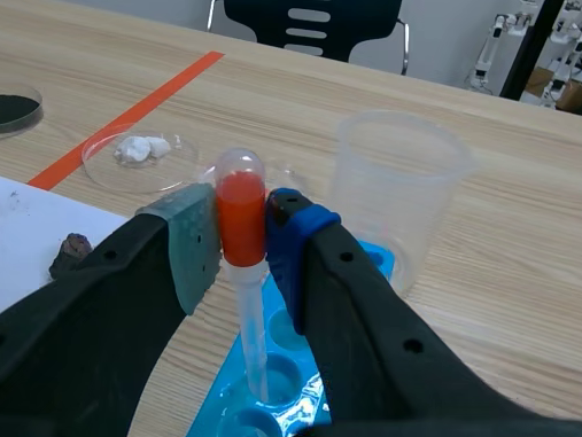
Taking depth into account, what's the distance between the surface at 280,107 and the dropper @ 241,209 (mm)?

~376 millimeters

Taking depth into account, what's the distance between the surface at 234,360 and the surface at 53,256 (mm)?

~176 millimeters

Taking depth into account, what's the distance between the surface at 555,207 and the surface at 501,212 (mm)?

~59 millimeters

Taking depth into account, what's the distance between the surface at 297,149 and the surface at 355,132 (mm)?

~139 millimeters

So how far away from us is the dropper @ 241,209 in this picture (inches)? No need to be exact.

~4 inches

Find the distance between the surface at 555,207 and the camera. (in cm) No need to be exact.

~39 centimeters

